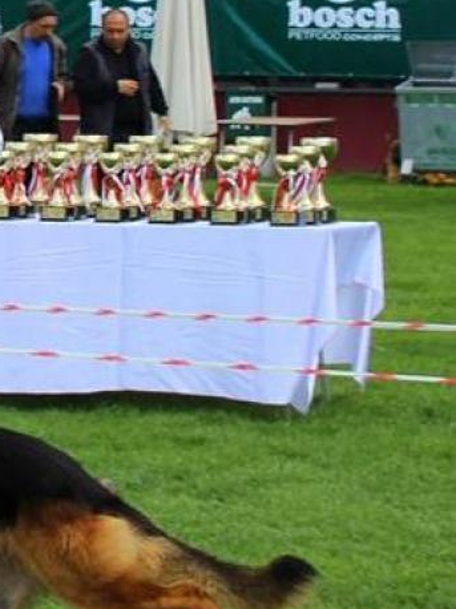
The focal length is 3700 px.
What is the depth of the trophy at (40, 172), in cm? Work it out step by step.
Edge pixels: (36, 134), (36, 210)
Actual size: about 37.7 cm
Size in the image = 210 - 134 = 76 px
Distance from the camera = focal length * actual size / size in the image = 3700 * 37.7 / 76 = 1835.4 cm
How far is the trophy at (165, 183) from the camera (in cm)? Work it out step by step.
Edge pixels: (164, 151), (163, 223)
Actual size: about 34.7 cm
Size in the image = sqrt((164 - 163)^2 + (223 - 151)^2) = 72 px
Distance from the camera = focal length * actual size / size in the image = 3700 * 34.7 / 72 = 1783.2 cm
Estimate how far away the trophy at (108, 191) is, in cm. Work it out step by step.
Edge pixels: (112, 151), (109, 221)
Actual size: about 34.6 cm
Size in the image = sqrt((112 - 109)^2 + (221 - 151)^2) = 70 px
Distance from the camera = focal length * actual size / size in the image = 3700 * 34.6 / 70 = 1828.9 cm
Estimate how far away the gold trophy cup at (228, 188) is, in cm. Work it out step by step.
Edge pixels: (227, 153), (227, 225)
Actual size: about 34.4 cm
Size in the image = 225 - 153 = 72 px
Distance from the camera = focal length * actual size / size in the image = 3700 * 34.4 / 72 = 1767.8 cm
